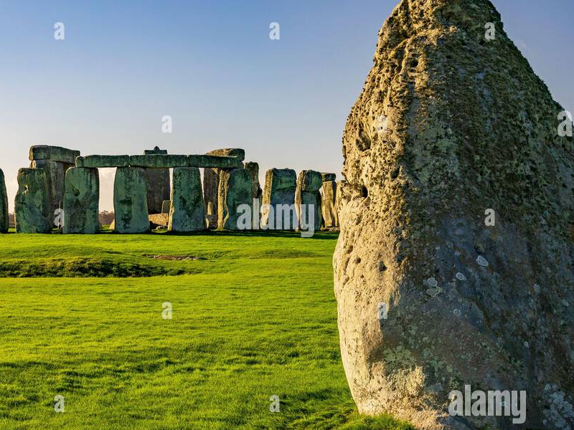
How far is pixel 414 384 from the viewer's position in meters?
8.22

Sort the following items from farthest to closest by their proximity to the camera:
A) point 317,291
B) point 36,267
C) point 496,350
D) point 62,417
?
1. point 36,267
2. point 317,291
3. point 62,417
4. point 496,350

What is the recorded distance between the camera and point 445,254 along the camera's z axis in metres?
8.19

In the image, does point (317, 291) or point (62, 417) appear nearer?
point (62, 417)

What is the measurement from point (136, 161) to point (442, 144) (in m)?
31.0

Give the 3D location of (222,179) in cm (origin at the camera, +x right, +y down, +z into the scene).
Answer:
(-325, -179, 4177)

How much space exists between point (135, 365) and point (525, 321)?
615 centimetres

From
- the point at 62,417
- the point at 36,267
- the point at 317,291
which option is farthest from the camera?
the point at 36,267

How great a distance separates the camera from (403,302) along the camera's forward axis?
26.9ft

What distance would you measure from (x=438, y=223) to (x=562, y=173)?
154 cm

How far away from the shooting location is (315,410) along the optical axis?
32.1 feet

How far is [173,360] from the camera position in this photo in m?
12.5

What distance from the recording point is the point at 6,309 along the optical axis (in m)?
16.8

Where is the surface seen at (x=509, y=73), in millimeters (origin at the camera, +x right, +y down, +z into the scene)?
(2398, -1522, 8994)

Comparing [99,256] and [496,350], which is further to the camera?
[99,256]

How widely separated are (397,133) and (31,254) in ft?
65.5

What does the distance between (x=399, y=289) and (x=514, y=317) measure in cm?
116

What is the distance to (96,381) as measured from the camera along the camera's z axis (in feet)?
36.3

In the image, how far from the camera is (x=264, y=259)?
27.2 metres

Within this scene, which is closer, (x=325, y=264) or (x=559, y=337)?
(x=559, y=337)

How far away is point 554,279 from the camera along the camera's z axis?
328 inches

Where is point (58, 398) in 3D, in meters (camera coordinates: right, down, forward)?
(-2.83, 2.28, 10.10)

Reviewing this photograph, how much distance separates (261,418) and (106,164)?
30.3 meters
